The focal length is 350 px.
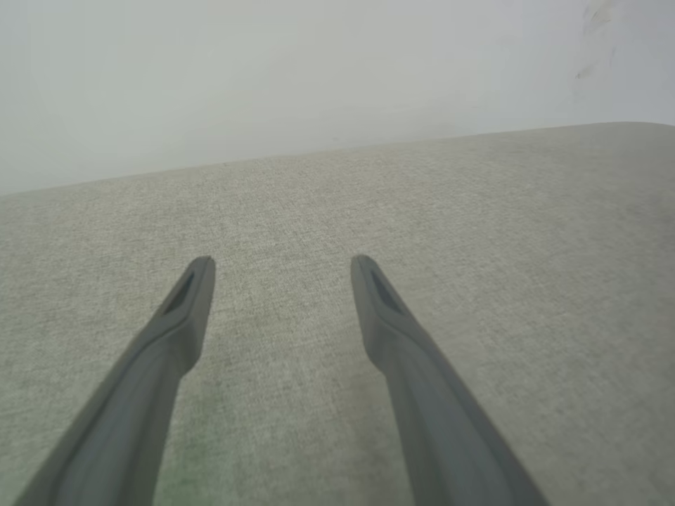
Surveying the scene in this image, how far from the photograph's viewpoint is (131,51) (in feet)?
1.19

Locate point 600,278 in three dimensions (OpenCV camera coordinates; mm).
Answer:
(132, 13, 187)

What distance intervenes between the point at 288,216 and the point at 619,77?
0.79 m

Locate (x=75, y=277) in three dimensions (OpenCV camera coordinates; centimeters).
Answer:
(-13.3, 1.3, 16.0)

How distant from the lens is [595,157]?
1.089 feet

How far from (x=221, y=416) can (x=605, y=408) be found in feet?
0.44

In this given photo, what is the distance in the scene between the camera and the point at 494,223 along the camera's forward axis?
0.725 ft

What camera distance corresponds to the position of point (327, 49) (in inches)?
17.59

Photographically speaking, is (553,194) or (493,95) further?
(493,95)

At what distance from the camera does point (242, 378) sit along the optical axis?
0.413 feet

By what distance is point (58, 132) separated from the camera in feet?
1.25

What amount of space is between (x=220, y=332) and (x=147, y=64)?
393 mm

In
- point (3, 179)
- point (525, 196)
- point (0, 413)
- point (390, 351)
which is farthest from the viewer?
point (3, 179)

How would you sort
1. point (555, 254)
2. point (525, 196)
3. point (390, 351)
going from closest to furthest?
1. point (390, 351)
2. point (555, 254)
3. point (525, 196)

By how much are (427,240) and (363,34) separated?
0.38m

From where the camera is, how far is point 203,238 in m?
0.19

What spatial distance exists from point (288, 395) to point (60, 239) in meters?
0.17

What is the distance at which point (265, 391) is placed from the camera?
4.84 inches

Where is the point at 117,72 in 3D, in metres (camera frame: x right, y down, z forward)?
(-0.260, -0.215, 0.370)

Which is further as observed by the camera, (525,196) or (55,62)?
(55,62)

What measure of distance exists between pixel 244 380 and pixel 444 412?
0.08 metres

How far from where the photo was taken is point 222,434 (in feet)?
0.36

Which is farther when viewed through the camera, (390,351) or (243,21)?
(243,21)
